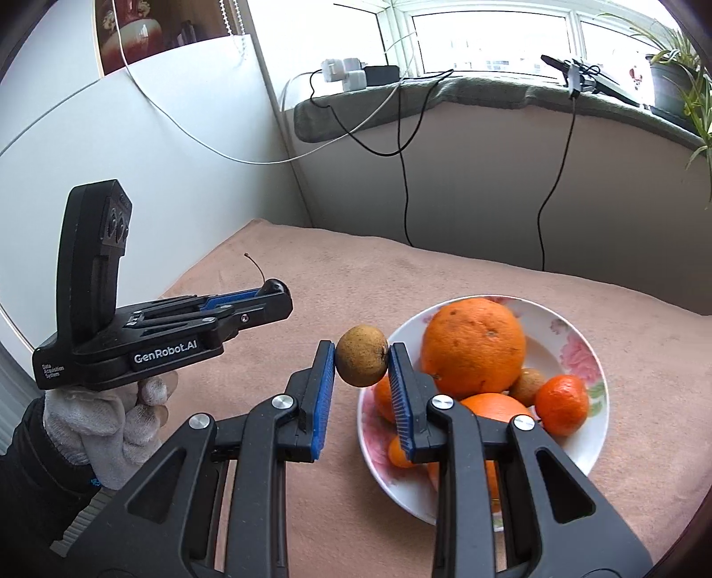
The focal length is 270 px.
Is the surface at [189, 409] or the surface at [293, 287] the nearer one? surface at [189, 409]
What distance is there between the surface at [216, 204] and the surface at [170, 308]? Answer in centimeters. 33
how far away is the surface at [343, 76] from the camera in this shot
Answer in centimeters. 39
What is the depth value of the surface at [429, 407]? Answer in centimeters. 8
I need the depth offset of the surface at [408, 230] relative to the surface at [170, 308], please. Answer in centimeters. 32
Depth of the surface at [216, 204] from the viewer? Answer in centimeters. 43
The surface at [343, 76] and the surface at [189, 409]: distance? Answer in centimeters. 54
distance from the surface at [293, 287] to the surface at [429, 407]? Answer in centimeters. 27
